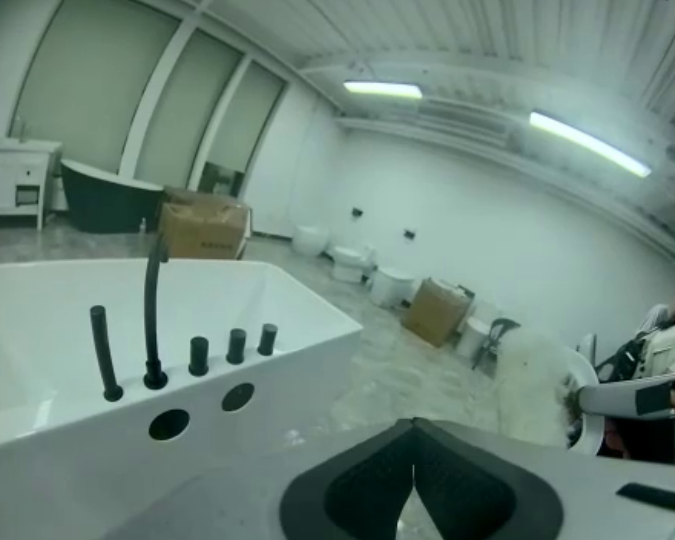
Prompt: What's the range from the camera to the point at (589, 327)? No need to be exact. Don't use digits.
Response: One hundred eighty-four centimetres.

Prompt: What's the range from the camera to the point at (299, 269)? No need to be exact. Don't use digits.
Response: Three hundred forty-four centimetres.

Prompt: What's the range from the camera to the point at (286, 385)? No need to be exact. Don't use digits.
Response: Seventy-six centimetres.

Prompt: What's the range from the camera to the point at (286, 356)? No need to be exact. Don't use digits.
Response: Seventy-one centimetres.

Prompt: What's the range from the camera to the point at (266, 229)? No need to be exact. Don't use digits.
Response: Four hundred forty-one centimetres.

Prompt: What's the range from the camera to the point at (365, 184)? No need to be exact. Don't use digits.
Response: Four hundred twenty-five centimetres.

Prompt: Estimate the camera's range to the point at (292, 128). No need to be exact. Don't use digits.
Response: Three hundred ninety-nine centimetres.

